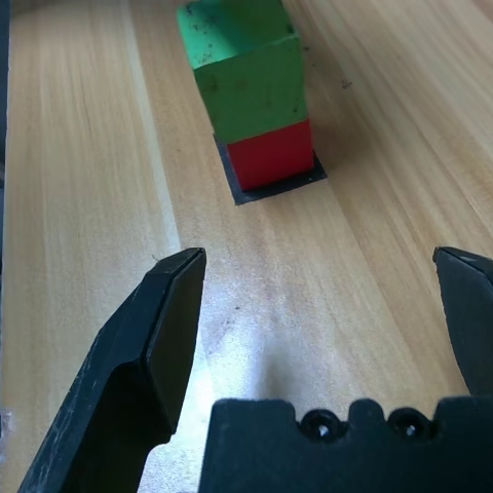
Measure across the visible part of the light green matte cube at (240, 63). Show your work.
Actual size ≈ 3.7 cm
Edge pixels: (195, 77), (300, 47)
Apparent size = √((300 - 195)² + (77 - 47)²) = 109 px
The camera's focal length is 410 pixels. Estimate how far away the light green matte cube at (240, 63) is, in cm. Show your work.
Distance from the camera = focal length × actual size / apparent size = 410 × 3.7 / 109 = 13.9 cm
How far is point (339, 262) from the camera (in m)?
0.179
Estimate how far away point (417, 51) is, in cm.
23.4
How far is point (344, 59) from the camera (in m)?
0.238
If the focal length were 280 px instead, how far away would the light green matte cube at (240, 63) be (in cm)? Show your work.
Distance from the camera = focal length × actual size / apparent size = 280 × 3.7 / 109 = 9.5 cm
